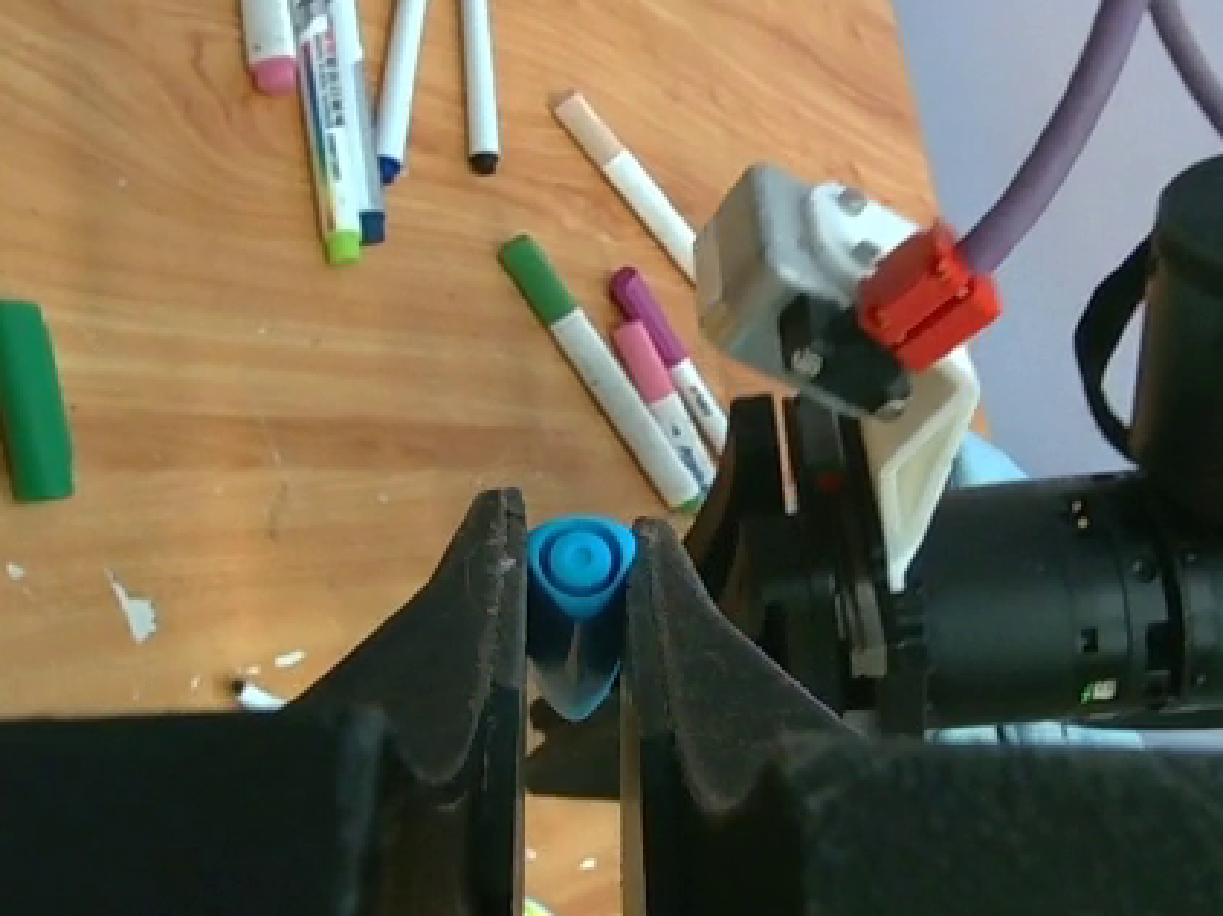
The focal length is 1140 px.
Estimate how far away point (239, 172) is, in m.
0.300
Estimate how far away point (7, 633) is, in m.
0.224
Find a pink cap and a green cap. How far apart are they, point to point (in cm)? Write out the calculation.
Pink cap: pixel (636, 349), depth: about 41.8 cm
Green cap: pixel (526, 268), depth: about 37.8 cm
Offset in the image plane: about 4.6 cm
Depth offset = 41.8 - 37.8 = 4.0 cm
Total distance = sqrt(offset in the image plane^2 + depth offset^2) = sqrt(4.6^2 + 4.0^2) = 6.1 cm
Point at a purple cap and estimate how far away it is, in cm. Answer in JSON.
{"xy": [630, 285], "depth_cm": 42.2}
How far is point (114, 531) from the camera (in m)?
0.248
